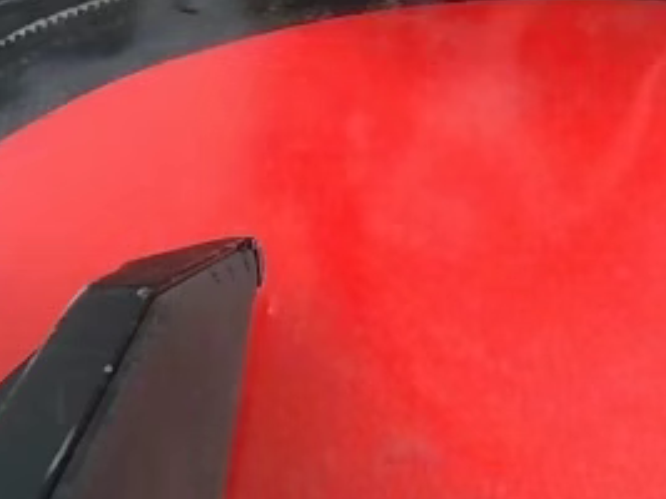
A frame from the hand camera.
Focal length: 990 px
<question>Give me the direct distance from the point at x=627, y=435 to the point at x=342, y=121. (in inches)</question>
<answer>2.1</answer>
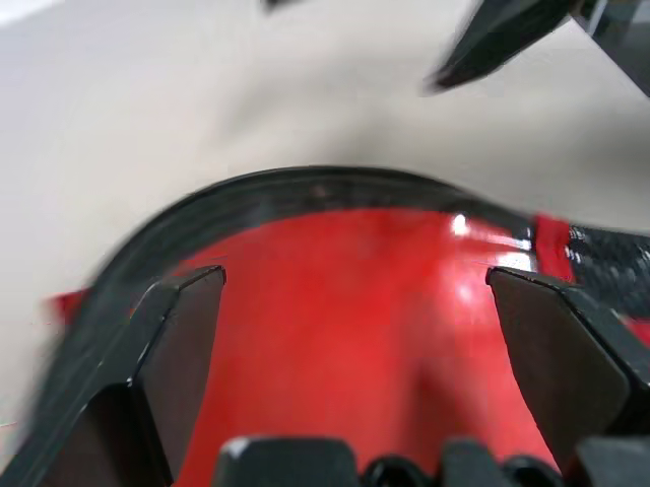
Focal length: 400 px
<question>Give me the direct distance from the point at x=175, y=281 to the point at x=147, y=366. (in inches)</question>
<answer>0.9</answer>
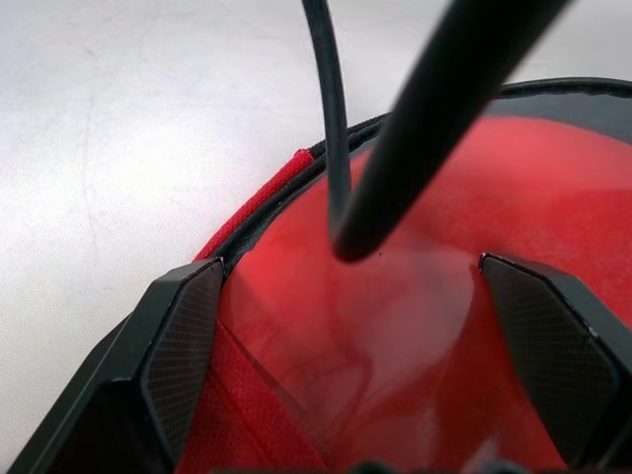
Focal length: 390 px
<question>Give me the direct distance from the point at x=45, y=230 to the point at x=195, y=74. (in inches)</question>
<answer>3.2</answer>
